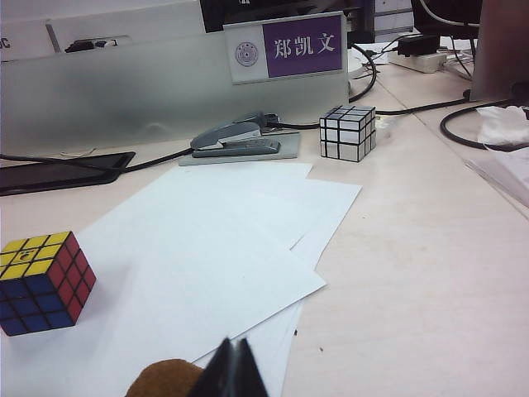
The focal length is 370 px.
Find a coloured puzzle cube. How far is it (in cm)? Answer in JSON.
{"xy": [41, 280], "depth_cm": 28.7}
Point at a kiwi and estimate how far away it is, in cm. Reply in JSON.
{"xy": [164, 380], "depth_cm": 20.5}
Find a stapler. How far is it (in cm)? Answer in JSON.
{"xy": [245, 138], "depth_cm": 55.5}
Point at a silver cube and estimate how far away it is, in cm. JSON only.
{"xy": [347, 131], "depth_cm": 48.8}
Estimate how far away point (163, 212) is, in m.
0.45
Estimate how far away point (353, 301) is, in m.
0.30
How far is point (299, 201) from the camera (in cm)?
43.4
